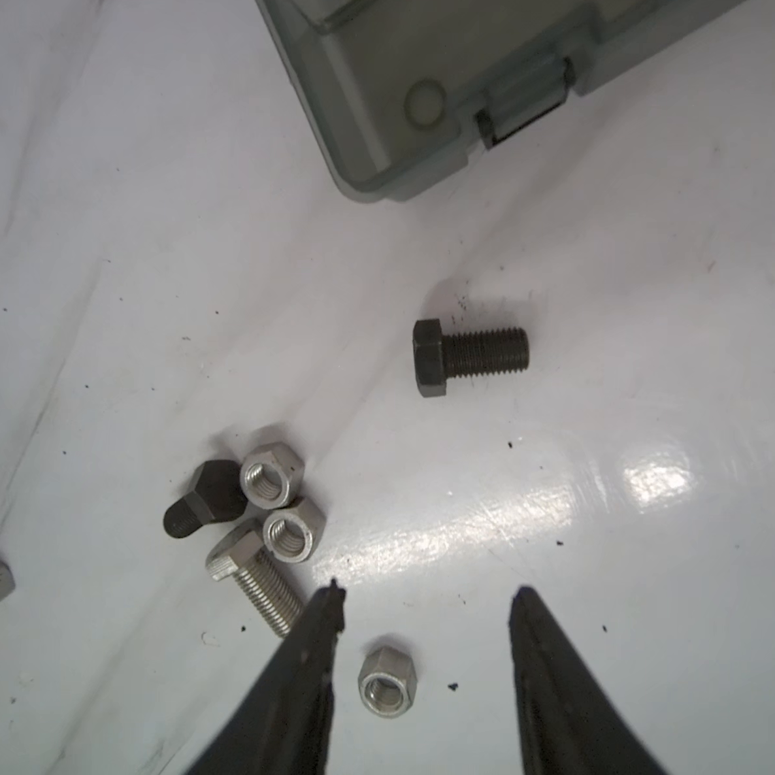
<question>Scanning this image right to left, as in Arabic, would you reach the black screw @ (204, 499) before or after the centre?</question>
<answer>after</answer>
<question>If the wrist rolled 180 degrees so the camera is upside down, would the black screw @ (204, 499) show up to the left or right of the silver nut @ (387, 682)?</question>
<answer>right</answer>
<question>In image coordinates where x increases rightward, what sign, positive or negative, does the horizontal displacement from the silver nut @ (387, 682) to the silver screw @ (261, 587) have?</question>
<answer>negative</answer>
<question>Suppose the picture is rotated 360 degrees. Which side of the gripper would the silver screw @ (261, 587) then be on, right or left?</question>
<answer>left</answer>
